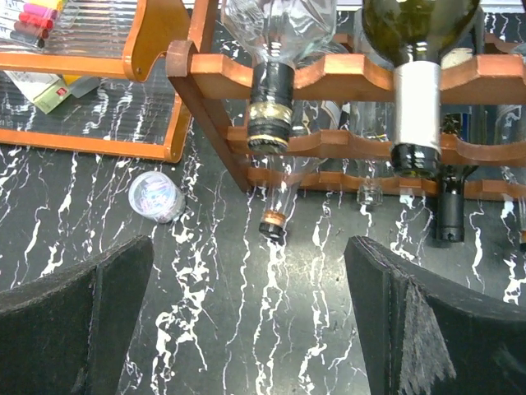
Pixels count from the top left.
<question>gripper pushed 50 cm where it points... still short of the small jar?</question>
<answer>no</answer>
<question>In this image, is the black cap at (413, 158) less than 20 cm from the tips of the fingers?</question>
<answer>yes</answer>
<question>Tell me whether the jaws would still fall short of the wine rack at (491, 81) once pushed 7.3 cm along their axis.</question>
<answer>yes</answer>
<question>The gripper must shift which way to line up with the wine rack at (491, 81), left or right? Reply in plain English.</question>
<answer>Right, that's it.</answer>
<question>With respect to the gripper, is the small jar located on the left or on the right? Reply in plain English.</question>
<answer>I'd say left.</answer>
